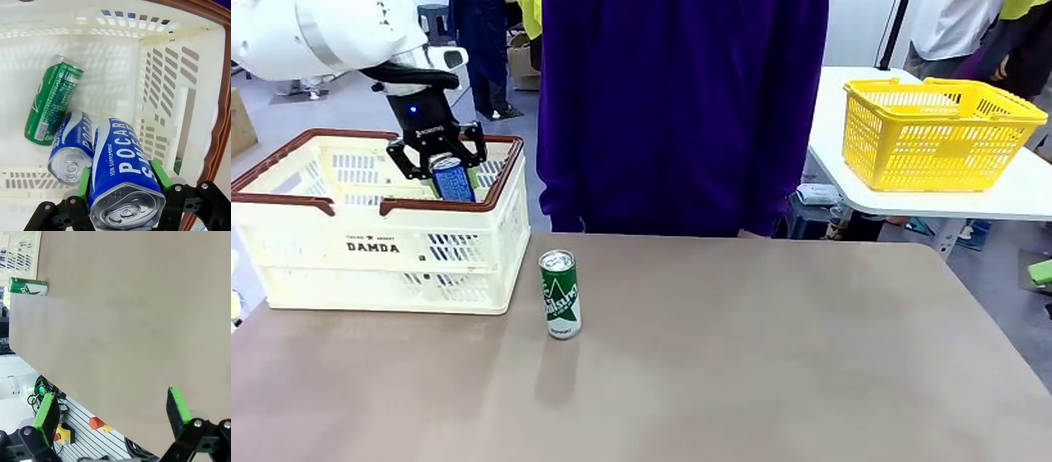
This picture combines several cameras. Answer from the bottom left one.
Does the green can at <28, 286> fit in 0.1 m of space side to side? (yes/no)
yes
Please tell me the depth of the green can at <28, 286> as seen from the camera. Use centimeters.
approx. 60.2 cm
